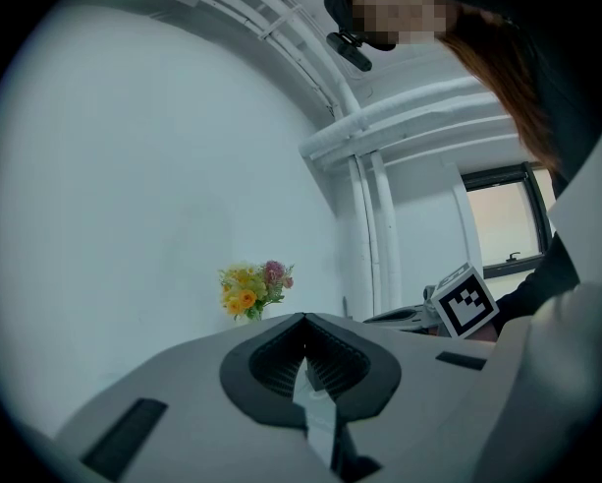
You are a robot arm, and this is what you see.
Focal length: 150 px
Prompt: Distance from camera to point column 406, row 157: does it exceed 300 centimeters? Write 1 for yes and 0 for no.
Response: 0

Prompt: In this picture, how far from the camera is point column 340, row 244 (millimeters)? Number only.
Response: 1370

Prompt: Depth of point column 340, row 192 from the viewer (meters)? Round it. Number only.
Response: 1.43

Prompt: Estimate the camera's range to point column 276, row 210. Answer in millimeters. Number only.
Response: 812

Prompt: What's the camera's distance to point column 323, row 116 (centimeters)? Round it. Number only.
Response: 146

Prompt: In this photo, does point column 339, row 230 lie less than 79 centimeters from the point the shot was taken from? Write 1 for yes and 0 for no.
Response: 0

